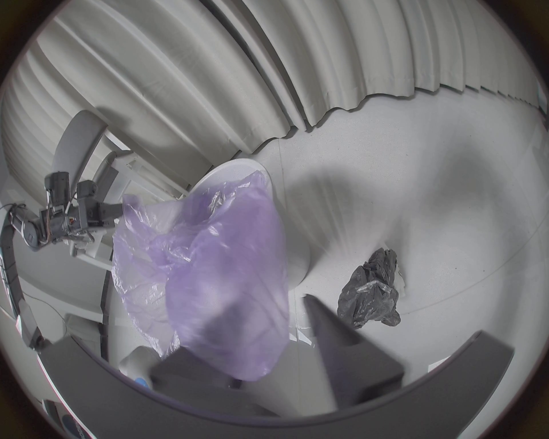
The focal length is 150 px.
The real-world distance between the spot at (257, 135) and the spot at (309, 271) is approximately 0.61 metres.
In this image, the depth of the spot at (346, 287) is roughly 0.19 metres.
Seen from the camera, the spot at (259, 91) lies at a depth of 0.43 metres.
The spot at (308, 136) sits 0.55 metres from the camera.
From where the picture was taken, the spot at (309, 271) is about 0.33 metres away.
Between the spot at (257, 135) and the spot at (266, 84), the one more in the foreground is the spot at (266, 84).
